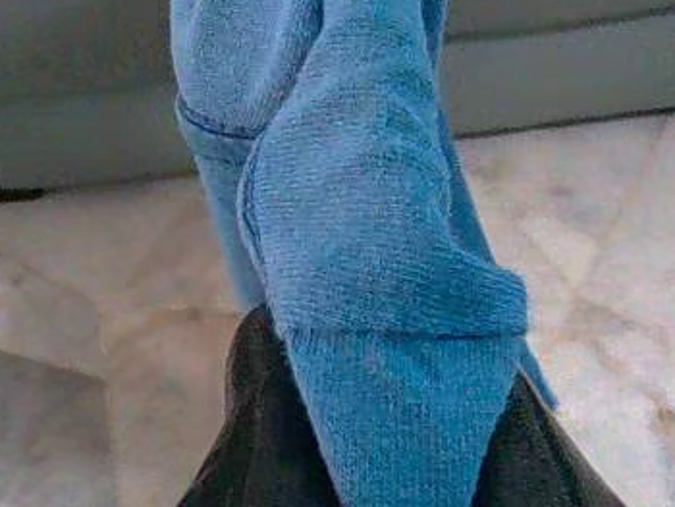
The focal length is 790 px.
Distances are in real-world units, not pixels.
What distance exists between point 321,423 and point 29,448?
0.91 metres

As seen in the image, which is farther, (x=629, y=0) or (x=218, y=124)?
(x=629, y=0)

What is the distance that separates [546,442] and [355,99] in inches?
1.47

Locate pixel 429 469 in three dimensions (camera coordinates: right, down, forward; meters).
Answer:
(0.007, 0.017, 0.060)

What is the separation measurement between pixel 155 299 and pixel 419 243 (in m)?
0.98

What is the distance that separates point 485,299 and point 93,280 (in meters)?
1.03

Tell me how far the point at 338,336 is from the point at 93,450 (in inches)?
34.72

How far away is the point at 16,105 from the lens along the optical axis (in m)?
0.96

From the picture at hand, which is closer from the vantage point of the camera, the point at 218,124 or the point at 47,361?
the point at 218,124

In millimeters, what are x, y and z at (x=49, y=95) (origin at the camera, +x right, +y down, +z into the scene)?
(-354, -193, 952)

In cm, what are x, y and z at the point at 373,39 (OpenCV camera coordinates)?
(0.4, -2.3, 8.5)

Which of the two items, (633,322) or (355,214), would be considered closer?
(355,214)

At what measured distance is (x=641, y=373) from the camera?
905 mm

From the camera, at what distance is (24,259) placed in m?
1.07

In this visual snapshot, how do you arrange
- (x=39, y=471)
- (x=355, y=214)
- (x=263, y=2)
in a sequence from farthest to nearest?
(x=39, y=471) → (x=263, y=2) → (x=355, y=214)

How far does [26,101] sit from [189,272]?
0.30 m

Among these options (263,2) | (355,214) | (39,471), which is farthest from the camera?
(39,471)

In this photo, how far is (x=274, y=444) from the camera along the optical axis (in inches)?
2.54

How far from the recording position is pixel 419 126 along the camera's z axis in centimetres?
7.5

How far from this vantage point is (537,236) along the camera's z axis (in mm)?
1053

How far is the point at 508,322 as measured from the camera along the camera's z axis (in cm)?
6.6

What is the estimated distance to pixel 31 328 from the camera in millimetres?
985

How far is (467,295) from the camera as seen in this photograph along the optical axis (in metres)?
0.06
